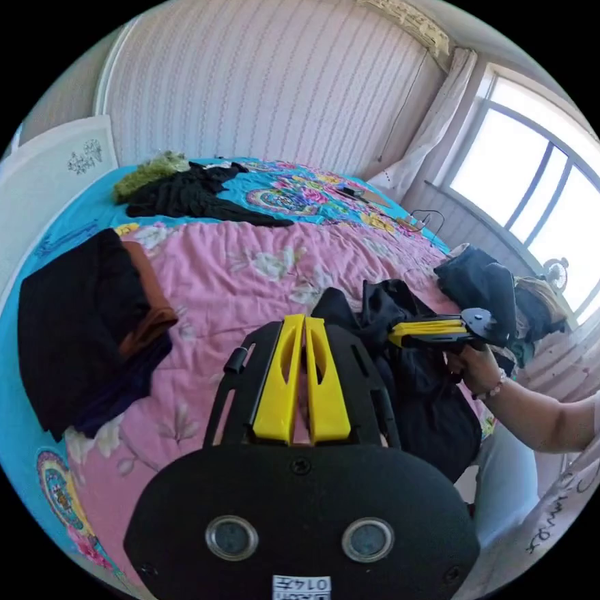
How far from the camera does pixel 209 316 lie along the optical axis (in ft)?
1.233

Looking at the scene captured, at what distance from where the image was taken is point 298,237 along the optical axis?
2.152 ft

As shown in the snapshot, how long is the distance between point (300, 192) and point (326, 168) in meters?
1.156

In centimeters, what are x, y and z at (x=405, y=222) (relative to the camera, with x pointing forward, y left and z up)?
(124.6, -77.9, 58.8)

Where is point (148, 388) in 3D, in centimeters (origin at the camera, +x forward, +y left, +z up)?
(25.1, 26.7, -14.7)

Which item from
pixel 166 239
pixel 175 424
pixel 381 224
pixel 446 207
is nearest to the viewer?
pixel 175 424

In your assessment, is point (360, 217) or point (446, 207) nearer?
point (360, 217)

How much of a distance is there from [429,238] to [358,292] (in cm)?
113.3

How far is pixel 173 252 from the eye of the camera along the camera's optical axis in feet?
1.525

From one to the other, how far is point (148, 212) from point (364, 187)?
1.830 meters

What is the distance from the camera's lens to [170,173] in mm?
791

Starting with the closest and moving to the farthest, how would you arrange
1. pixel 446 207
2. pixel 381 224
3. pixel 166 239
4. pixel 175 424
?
1. pixel 175 424
2. pixel 166 239
3. pixel 381 224
4. pixel 446 207

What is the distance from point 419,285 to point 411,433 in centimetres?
58.8

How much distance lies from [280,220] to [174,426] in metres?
0.707

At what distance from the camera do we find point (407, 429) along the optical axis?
293 mm

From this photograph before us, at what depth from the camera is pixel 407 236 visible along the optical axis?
1.113 metres

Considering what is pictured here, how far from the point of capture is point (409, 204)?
2.023m

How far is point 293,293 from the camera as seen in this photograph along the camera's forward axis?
0.487 meters

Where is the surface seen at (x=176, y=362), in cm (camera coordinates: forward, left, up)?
(30.1, 23.0, -11.0)

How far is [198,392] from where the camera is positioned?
10.88 inches

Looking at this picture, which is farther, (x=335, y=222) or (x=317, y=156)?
(x=317, y=156)

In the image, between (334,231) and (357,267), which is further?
(334,231)

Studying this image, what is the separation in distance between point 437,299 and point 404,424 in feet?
1.926
